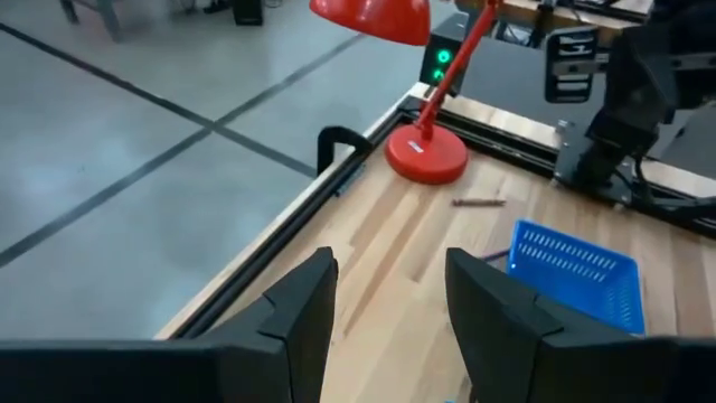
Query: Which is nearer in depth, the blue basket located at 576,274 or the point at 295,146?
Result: The blue basket located at 576,274.
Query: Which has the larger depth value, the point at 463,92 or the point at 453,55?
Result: Probably the point at 453,55.
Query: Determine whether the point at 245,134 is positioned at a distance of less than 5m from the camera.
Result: yes
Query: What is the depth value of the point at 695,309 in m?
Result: The point at 695,309 sits about 0.48m away.
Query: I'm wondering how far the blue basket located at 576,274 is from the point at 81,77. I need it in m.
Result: Just about 3.15m.
